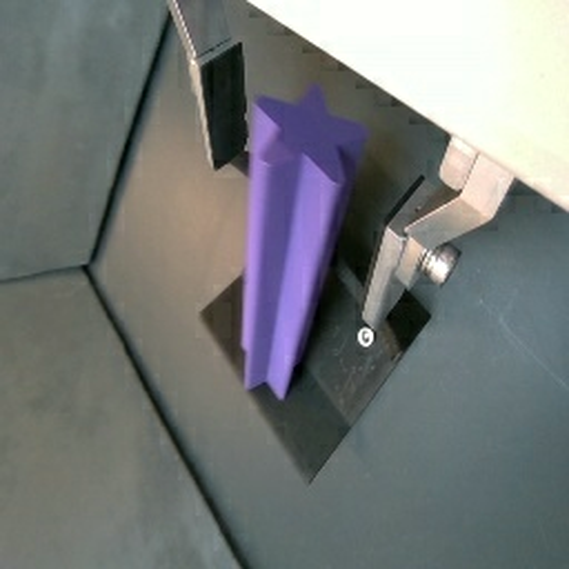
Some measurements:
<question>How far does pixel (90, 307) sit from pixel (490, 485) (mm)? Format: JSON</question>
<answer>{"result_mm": 385}</answer>
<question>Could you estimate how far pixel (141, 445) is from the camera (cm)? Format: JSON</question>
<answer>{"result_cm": 33}</answer>
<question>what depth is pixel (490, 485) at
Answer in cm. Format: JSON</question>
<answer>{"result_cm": 20}</answer>
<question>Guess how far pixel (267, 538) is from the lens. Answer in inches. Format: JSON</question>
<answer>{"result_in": 11}</answer>
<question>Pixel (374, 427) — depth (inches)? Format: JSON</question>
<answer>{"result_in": 9}</answer>
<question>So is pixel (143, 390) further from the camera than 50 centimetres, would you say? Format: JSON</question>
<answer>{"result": false}</answer>
